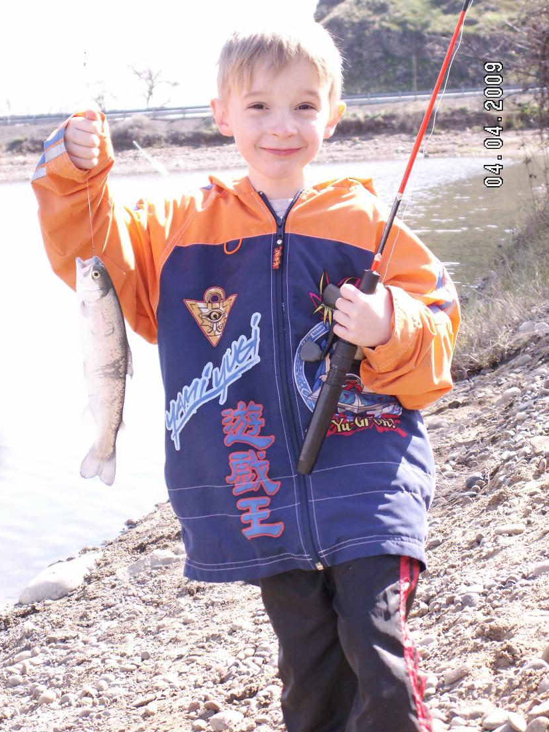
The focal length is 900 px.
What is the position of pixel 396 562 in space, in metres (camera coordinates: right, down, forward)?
(0.31, 0.51, 2.31)

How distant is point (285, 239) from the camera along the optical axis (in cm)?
258

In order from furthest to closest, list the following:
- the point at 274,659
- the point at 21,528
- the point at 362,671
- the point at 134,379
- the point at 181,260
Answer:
the point at 134,379, the point at 21,528, the point at 274,659, the point at 181,260, the point at 362,671

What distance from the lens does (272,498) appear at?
2.44 meters

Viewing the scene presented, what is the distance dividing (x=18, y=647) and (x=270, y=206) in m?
3.25

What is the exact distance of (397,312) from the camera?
7.59 ft

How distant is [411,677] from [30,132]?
4915 centimetres

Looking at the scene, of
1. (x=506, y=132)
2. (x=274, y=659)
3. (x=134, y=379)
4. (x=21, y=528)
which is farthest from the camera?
(x=506, y=132)

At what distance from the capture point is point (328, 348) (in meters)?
2.46

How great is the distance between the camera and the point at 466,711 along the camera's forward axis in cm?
267

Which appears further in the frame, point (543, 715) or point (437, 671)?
point (437, 671)

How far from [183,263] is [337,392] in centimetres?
65

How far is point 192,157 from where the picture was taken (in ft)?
136

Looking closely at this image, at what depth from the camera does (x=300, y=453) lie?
94.4 inches

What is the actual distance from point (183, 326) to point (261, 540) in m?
0.66

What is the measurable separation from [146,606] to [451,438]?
2.23 m

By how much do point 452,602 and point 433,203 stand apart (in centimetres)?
1776

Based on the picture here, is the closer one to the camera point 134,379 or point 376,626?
point 376,626

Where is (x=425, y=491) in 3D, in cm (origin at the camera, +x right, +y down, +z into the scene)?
(42, 35, 247)

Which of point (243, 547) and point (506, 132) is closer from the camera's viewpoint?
point (243, 547)

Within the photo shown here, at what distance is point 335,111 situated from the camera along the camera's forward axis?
2.74 meters

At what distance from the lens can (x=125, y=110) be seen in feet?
171

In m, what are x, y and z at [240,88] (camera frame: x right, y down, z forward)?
(-0.10, -0.79, 2.55)
